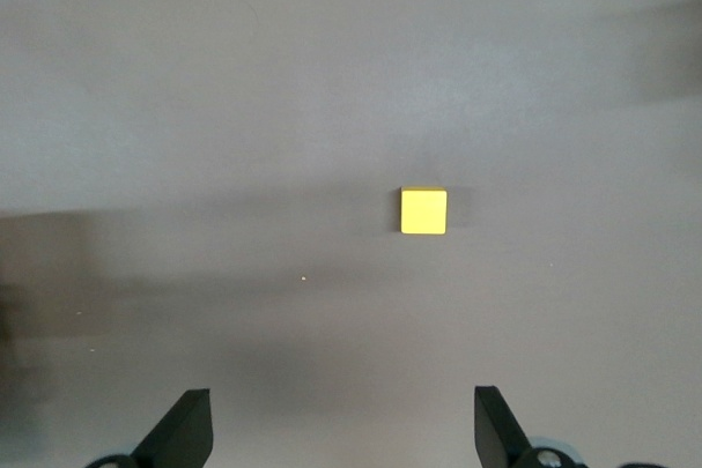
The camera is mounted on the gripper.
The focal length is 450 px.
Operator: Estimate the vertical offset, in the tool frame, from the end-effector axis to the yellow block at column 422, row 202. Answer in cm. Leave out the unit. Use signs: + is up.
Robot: 5.3
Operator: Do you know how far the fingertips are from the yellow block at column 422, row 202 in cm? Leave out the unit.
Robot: 36.8
